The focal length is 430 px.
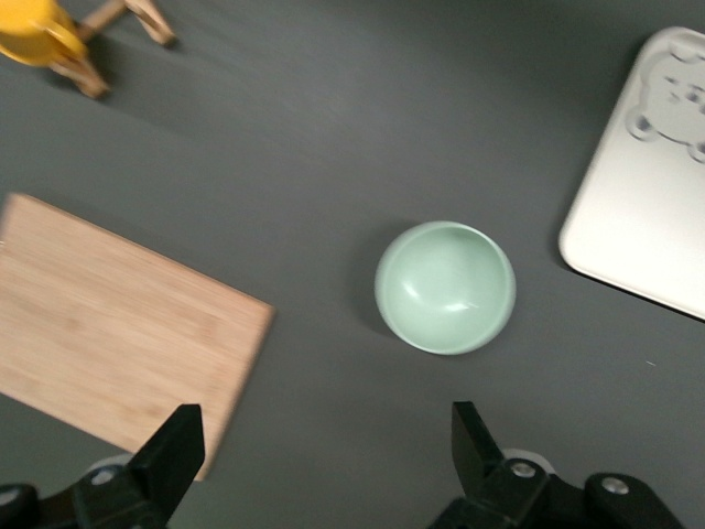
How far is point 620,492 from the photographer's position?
0.309 ft

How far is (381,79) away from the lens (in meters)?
0.470

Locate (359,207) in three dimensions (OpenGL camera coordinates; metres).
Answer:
(0.004, 0.070, -0.485)

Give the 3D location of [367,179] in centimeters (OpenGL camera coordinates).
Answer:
(1.3, 10.1, -48.1)

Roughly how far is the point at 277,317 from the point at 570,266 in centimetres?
33.8

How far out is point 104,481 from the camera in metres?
0.104

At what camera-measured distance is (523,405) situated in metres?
0.495

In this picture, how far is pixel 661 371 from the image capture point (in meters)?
0.482

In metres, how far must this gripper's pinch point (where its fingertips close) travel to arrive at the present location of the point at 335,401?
0.357

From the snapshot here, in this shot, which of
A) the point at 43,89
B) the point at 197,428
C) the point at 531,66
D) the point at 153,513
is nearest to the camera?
the point at 153,513

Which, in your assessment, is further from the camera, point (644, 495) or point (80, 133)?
point (80, 133)

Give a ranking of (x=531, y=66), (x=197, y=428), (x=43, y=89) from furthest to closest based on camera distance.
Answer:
(x=43, y=89), (x=531, y=66), (x=197, y=428)

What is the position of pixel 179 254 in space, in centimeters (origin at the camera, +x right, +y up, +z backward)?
(-20.9, 1.8, -50.2)

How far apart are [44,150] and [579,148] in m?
0.614

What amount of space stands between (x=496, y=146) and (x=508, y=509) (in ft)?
1.449

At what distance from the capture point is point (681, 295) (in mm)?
470

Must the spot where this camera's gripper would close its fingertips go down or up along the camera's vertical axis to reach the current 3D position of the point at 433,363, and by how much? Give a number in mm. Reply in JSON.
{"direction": "down", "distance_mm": 47}

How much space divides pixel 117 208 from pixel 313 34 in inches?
11.93

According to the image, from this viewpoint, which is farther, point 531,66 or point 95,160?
point 95,160

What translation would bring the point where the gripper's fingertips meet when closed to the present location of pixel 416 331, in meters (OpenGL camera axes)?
(0.076, -0.005, -0.298)

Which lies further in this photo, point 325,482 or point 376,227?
point 325,482

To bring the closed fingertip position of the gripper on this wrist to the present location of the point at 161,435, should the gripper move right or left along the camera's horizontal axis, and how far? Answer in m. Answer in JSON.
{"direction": "left", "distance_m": 0.048}

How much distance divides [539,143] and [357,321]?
0.283 metres

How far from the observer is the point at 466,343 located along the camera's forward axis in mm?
449

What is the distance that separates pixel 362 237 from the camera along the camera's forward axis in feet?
1.601

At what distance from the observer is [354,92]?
0.473m

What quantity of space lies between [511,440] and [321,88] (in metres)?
0.461
